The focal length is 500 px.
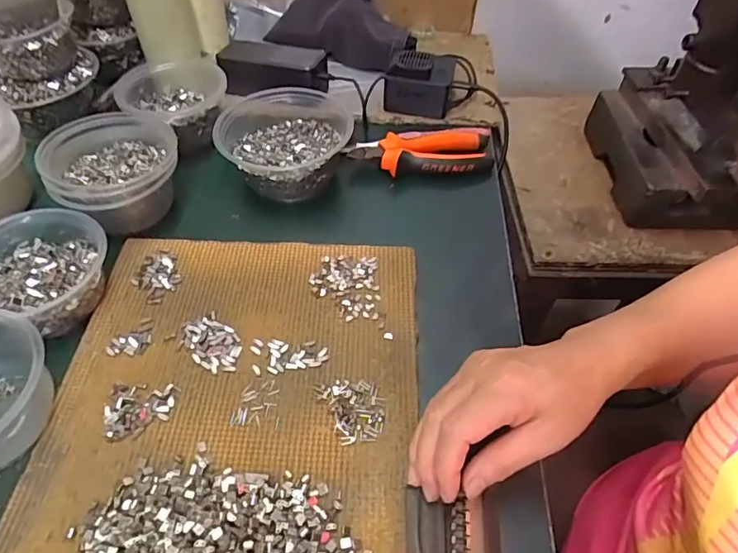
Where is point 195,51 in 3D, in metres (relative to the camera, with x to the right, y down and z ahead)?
(-0.219, -0.284, 0.625)

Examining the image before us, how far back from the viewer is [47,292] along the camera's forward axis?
0.387 meters

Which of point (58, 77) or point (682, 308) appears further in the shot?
point (58, 77)

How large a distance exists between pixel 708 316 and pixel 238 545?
0.332m

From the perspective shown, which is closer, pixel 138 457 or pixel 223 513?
pixel 223 513

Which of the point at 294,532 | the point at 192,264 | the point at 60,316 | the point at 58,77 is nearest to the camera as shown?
the point at 294,532

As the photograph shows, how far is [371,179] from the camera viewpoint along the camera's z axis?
0.549 meters

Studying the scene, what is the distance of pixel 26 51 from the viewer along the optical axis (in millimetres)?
503

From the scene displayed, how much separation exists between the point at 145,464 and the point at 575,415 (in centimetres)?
27.8

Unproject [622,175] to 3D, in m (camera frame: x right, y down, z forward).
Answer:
(0.264, -0.105, 0.527)

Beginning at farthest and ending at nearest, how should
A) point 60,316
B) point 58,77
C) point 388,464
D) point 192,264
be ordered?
point 58,77 > point 192,264 > point 60,316 > point 388,464

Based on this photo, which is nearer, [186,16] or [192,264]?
[192,264]

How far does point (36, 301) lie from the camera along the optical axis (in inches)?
14.98

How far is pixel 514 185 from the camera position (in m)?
0.546

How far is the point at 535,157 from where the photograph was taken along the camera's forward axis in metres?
0.578

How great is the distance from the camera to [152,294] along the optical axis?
0.424 metres

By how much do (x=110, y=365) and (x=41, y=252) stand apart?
0.406 feet

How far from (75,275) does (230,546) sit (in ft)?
0.801

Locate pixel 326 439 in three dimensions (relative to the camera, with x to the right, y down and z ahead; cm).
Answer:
(-2.9, 11.2, 34.6)

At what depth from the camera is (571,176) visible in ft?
1.835

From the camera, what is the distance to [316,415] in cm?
35.7

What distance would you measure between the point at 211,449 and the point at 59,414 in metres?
0.117

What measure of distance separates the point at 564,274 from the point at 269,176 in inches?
11.86
